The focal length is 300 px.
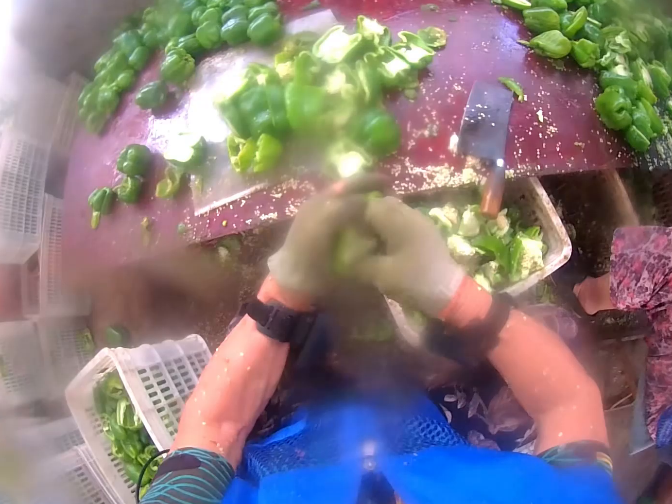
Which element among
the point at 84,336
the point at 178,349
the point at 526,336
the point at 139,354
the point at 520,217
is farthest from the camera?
the point at 84,336

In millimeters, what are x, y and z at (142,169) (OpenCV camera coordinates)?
(-458, -202, 584)

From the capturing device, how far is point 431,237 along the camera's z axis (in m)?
0.25

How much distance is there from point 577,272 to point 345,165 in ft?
2.15

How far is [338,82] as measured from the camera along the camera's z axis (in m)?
0.47

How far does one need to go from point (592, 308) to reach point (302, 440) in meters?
0.73

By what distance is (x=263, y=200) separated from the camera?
1.728 ft

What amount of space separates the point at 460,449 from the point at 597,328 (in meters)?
0.76

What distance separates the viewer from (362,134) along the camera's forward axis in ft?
1.46

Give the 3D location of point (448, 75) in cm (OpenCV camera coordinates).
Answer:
(21.2, -33.6, 46.6)

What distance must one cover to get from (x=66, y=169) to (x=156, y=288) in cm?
60.3

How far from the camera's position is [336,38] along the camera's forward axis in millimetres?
462

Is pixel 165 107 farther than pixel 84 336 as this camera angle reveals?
No

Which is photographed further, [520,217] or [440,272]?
[520,217]

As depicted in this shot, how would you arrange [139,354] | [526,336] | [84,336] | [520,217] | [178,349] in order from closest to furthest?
1. [526,336]
2. [139,354]
3. [520,217]
4. [178,349]
5. [84,336]

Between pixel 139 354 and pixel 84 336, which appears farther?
pixel 84 336

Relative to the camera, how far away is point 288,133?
0.50m

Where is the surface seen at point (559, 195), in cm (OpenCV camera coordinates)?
(60.6, -16.1, 63.9)

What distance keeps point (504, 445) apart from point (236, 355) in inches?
13.45

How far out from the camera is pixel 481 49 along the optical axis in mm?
452

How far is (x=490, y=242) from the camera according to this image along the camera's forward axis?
46.4cm

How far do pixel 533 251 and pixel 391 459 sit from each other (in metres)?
0.41

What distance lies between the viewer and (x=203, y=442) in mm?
220
